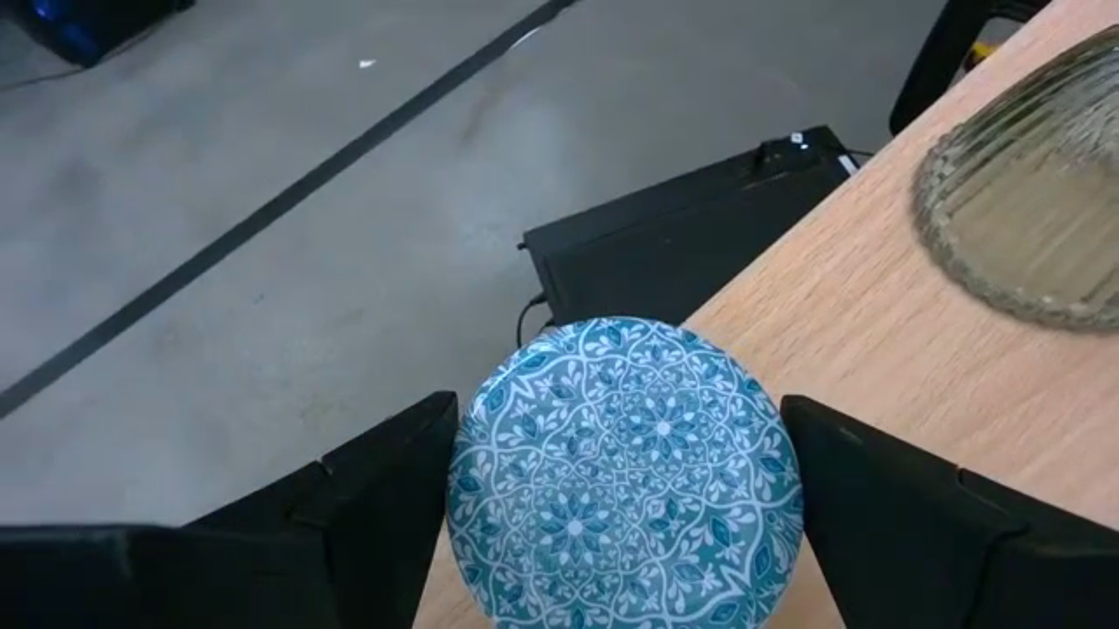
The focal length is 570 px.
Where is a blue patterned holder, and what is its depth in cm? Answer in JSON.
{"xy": [626, 525], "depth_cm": 9.0}
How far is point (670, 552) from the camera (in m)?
0.087
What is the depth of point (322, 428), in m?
1.211
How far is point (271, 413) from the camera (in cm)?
124.4
